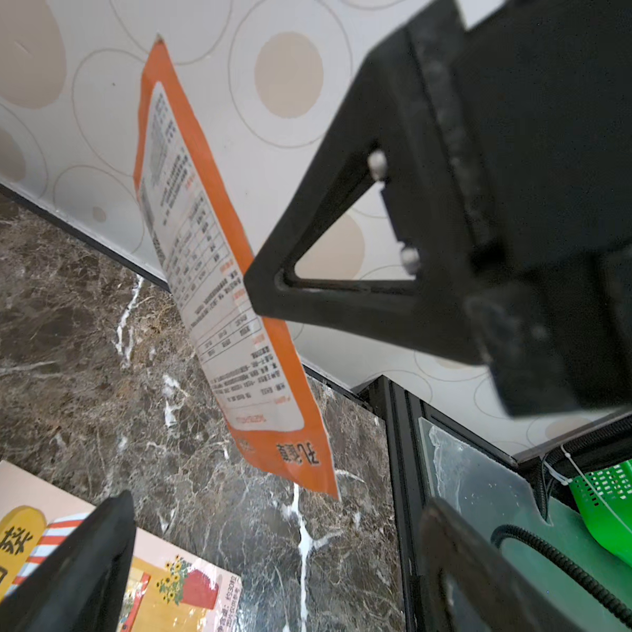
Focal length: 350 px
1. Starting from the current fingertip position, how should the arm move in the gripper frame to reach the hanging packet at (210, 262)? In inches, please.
left 1.0 inches, up 1.6 inches, forward 3.0 inches
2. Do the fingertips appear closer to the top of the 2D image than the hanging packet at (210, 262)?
no
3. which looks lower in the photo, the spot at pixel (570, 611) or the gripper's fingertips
the spot at pixel (570, 611)
